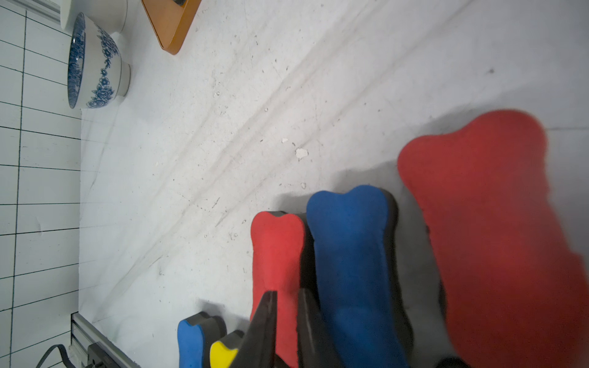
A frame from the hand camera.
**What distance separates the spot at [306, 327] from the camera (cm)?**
About 7.2 cm.

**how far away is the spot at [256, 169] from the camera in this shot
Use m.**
About 0.149 m.

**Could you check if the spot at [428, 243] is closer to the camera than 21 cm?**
Yes.

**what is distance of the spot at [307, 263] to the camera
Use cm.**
About 10.3 cm.

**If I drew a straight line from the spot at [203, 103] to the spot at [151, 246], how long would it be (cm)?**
About 17.3 cm.

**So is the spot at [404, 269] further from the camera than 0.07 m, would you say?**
Yes.

